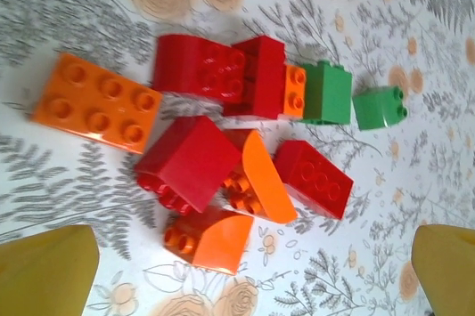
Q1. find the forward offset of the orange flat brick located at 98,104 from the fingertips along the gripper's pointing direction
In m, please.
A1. 0.07

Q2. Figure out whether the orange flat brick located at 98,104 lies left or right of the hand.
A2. left

